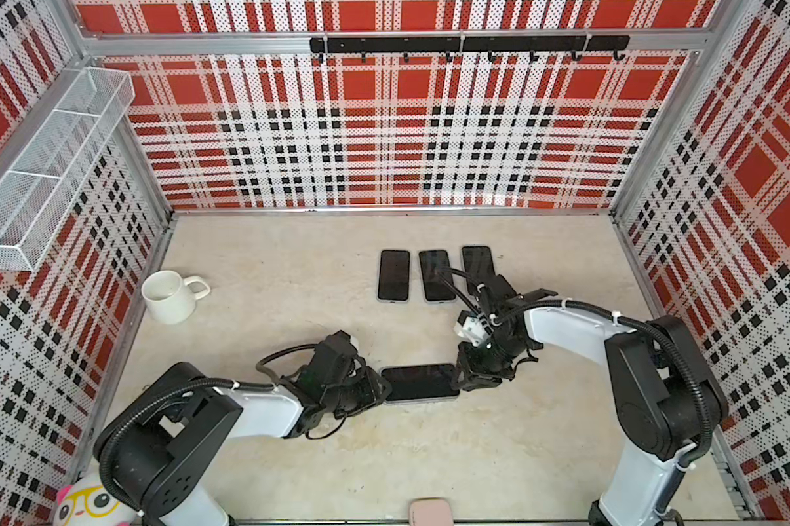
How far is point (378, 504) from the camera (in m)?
0.800
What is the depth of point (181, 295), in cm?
98.9
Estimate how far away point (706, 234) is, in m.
0.956
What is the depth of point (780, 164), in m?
0.783
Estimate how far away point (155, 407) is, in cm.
48.7
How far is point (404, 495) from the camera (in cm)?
81.3
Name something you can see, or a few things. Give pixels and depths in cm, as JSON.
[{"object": "white wire basket", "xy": [12, 224], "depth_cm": 69.7}, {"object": "black hook rail", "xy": [575, 45], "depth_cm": 89.8}, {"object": "white ceramic mug", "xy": [169, 297], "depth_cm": 97.4}]
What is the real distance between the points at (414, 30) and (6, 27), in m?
0.673
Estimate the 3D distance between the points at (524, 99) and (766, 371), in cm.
67.5
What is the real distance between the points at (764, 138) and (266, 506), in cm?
104.8
